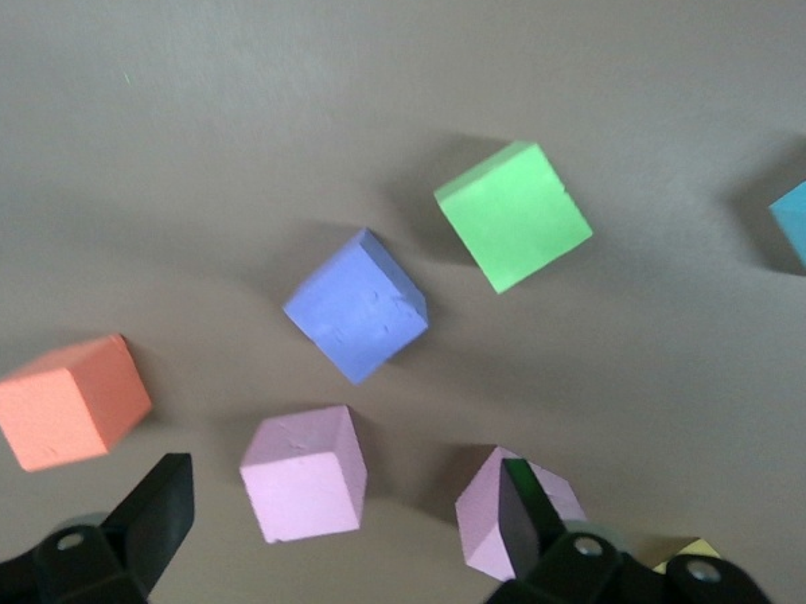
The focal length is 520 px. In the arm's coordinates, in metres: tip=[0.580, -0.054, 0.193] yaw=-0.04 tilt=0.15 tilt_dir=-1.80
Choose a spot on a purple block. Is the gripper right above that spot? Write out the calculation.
Purple block: at (358, 307)
Going straight down, the gripper lands at: (368, 337)
Error right in the picture ≈ -0.005 m
Error up in the picture ≈ 0.018 m
Picture right, in the arm's axes = (cos(yaw), sin(yaw)) = (cos(-0.04), sin(-0.04)) = (0.999, -0.040)
Picture up, in the arm's axes = (-sin(yaw), cos(yaw)) = (0.040, 0.999)
Move = error right × picture right + error up × picture up = -0.005 × (0.999, -0.040) + 0.018 × (0.040, 0.999) = (-0.004, 0.018) m
Goal = tip + move = (0.580, -0.054) + (-0.004, 0.018) = (0.576, -0.036) m
Distance to move = √((-0.004)² + 0.018²) = 0.018 m
Lined up (within 0.02 m)? 0.018 < 0.02, so yes
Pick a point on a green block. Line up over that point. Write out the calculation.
Green block: at (511, 210)
Going straight down, the gripper lands at: (368, 337)
Error right in the picture ≈ 0.078 m
Error up in the picture ≈ 0.071 m
Picture right, in the arm's axes = (cos(yaw), sin(yaw)) = (cos(-0.04), sin(-0.04)) = (0.999, -0.040)
Picture up, in the arm's axes = (-sin(yaw), cos(yaw)) = (0.040, 0.999)
Move = error right × picture right + error up × picture up = 0.078 × (0.999, -0.040) + 0.071 × (0.040, 0.999) = (0.081, 0.068) m
Goal = tip + move = (0.580, -0.054) + (0.081, 0.068) = (0.661, 0.014) m
Distance to move = √(0.081² + 0.068²) = 0.106 m
Lined up before the move (within 0.02 m)? 0.106 ≥ 0.02, so no
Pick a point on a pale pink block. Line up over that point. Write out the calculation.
Pale pink block: at (485, 550)
Going straight down, the gripper lands at: (368, 337)
Error right in the picture ≈ 0.072 m
Error up in the picture ≈ -0.148 m
Picture right, in the arm's axes = (cos(yaw), sin(yaw)) = (cos(-0.04), sin(-0.04)) = (0.999, -0.040)
Picture up, in the arm's axes = (-sin(yaw), cos(yaw)) = (0.040, 0.999)
Move = error right × picture right + error up × picture up = 0.072 × (0.999, -0.040) + (-0.148) × (0.040, 0.999) = (0.066, -0.151) m
Goal = tip + move = (0.580, -0.054) + (0.066, -0.151) = (0.646, -0.205) m
Distance to move = √(0.066² + (-0.151)²) = 0.165 m
Lined up before the move (within 0.02 m)? 0.165 ≥ 0.02, so no
